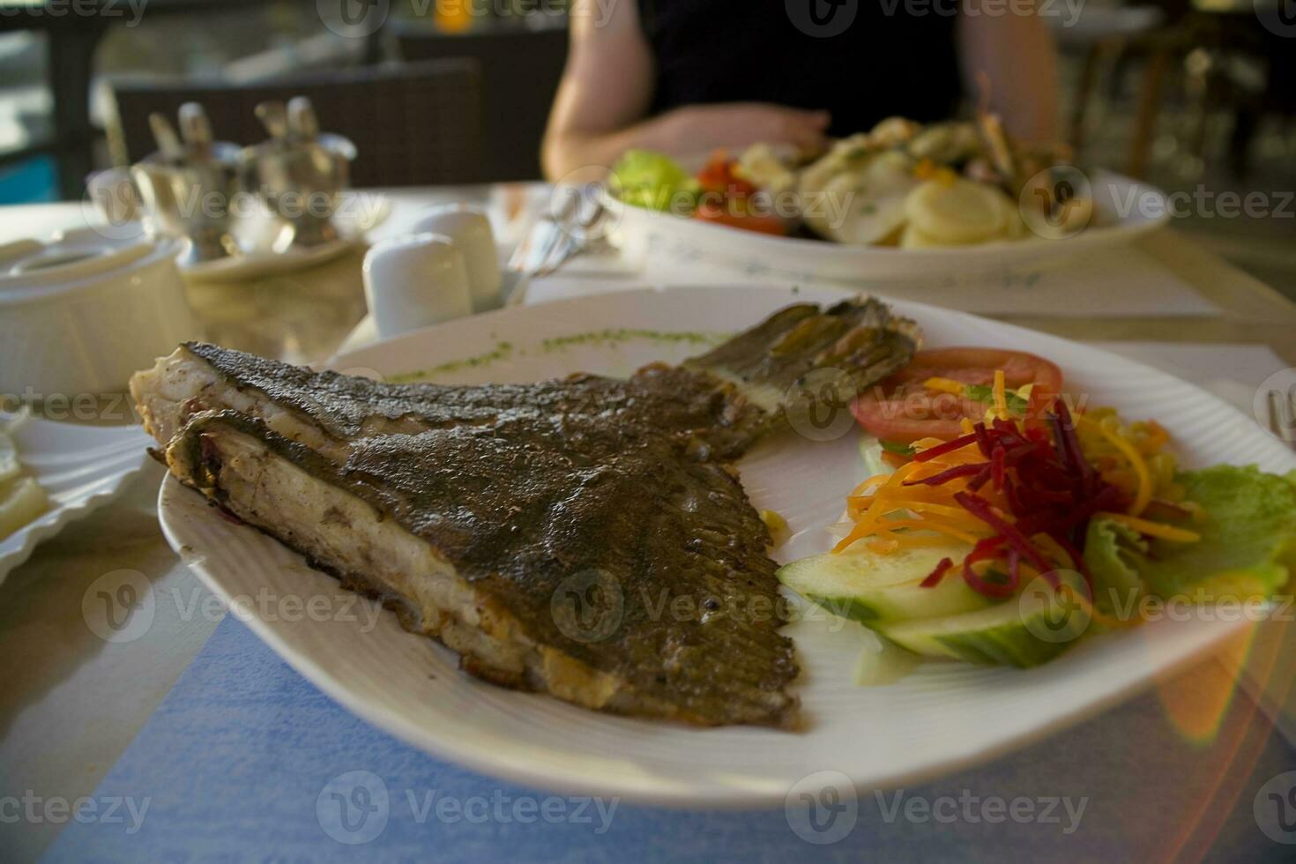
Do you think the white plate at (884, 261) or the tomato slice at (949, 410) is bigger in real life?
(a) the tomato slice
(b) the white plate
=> (b) the white plate
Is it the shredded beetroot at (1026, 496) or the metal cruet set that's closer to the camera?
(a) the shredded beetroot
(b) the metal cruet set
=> (a) the shredded beetroot
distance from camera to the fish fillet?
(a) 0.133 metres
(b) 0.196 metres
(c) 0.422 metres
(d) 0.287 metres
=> (d) 0.287 metres
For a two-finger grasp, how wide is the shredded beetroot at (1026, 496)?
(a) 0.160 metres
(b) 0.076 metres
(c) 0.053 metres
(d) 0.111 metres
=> (c) 0.053 metres
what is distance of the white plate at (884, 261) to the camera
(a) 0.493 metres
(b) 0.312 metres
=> (a) 0.493 metres
